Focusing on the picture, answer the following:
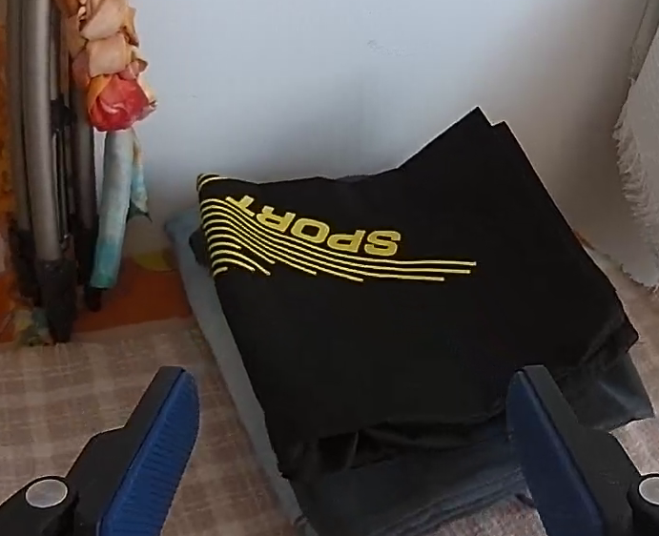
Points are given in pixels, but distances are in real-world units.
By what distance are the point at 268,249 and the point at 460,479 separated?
0.598 feet

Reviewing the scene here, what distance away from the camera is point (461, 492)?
10.61 inches

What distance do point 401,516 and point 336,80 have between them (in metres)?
0.320

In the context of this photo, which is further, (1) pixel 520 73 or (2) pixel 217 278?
(1) pixel 520 73

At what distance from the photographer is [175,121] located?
405 mm

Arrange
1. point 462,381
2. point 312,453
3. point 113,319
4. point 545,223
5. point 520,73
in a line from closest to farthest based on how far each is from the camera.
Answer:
point 312,453 → point 462,381 → point 545,223 → point 113,319 → point 520,73

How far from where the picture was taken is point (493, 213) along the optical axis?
0.393 meters

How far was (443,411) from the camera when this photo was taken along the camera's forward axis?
281 mm

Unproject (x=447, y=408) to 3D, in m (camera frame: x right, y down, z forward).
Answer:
(0.058, 0.071, 0.284)

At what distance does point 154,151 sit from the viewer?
413mm

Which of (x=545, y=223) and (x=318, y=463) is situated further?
(x=545, y=223)

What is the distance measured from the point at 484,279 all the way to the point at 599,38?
33.6 cm

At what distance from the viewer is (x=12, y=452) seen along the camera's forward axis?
304 millimetres

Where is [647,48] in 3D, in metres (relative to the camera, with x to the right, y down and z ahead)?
(0.334, -0.226, 0.519)

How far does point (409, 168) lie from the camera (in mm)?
441

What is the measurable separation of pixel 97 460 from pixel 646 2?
651mm

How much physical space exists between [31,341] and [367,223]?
0.249 m

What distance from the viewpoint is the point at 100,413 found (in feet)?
1.119

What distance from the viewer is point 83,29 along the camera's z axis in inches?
10.69

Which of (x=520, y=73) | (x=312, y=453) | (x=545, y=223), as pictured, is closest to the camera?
(x=312, y=453)

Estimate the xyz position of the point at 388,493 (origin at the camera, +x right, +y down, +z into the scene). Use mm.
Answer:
(27, 108, 265)

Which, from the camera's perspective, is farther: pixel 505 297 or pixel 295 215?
pixel 295 215

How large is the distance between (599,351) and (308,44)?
0.292m
